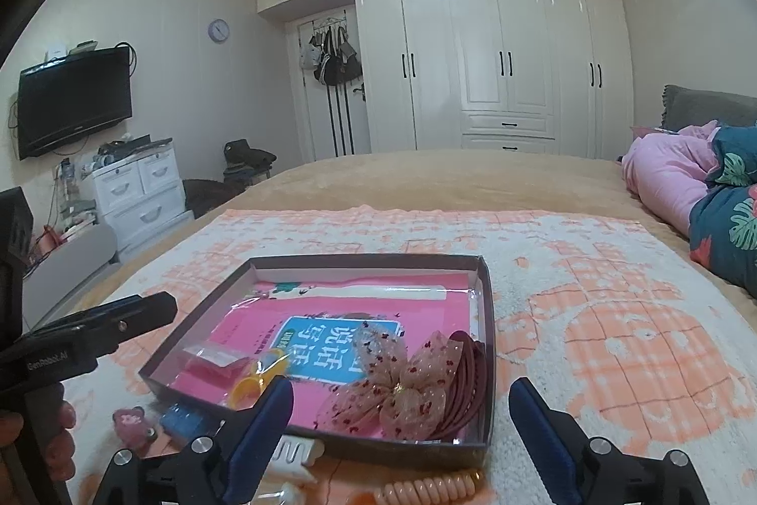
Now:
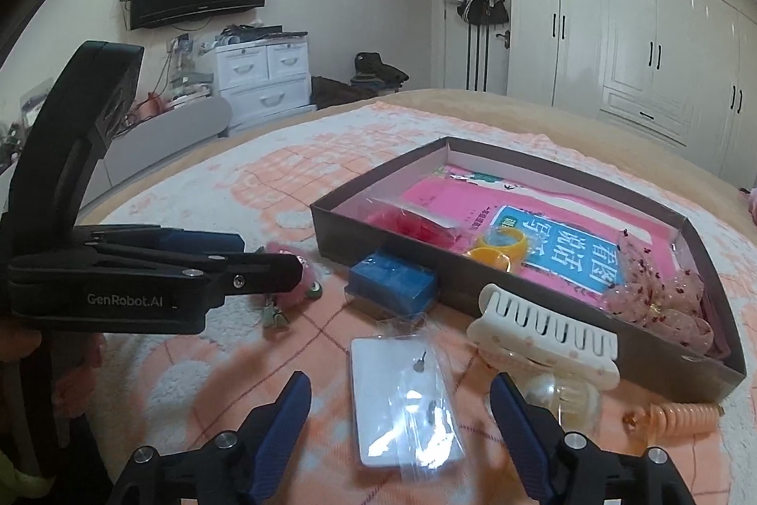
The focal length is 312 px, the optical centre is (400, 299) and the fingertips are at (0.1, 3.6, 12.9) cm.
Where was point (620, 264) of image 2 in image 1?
[358, 358]
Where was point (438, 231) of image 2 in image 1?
[220, 371]
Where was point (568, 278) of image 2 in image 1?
[325, 379]
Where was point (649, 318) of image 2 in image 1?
[382, 405]
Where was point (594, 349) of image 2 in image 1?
[287, 457]
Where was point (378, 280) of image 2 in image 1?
[173, 426]
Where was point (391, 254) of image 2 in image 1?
[184, 403]
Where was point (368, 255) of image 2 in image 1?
[174, 404]
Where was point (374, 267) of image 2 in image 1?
[172, 416]
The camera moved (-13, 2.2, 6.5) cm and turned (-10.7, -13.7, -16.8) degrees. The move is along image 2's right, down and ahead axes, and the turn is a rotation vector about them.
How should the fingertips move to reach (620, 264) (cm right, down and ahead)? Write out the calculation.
Match in image 1: (358, 358)
Lens distortion: too large to triangulate
Depth ~ 17.2 cm
Right of the camera ~ 14.9 cm
Down from the camera ~ -2.4 cm
From the fingertips = (right, down, depth) - fingertips = (14.9, -2.4, 17.2) - (0.1, 3.6, 12.9) = (14.8, -6.0, 4.3) cm
If I closed now, would that point be between the fingertips? no
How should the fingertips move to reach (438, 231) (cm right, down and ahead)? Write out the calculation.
Match in image 1: (220, 371)
Lens distortion: too large to triangulate
Depth ~ 21.2 cm
Right of the camera = (x - centre x) * depth / focal length = (438 - 400) * 21.2 / 312 = 2.6 cm
Down from the camera = (y - centre y) * depth / focal length = (231 - 299) * 21.2 / 312 = -4.6 cm
From the fingertips = (right, down, depth) - fingertips = (2.6, -4.6, 21.2) - (0.1, 3.6, 12.9) = (2.5, -8.2, 8.3) cm
If I closed now, would that point be between the fingertips? no
